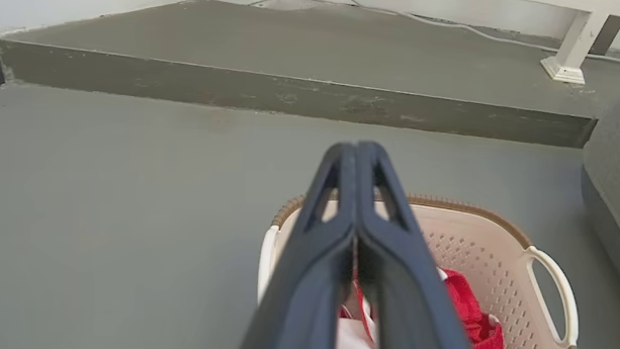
range to point x=534, y=253:
20.2 inches
range to the basket @ x=492, y=253:
22.0 inches
range to point x=146, y=236:
24.8 inches
range to point x=392, y=34:
38.3 inches
range to point x=149, y=337:
21.4 inches
range to point x=581, y=50:
36.2 inches
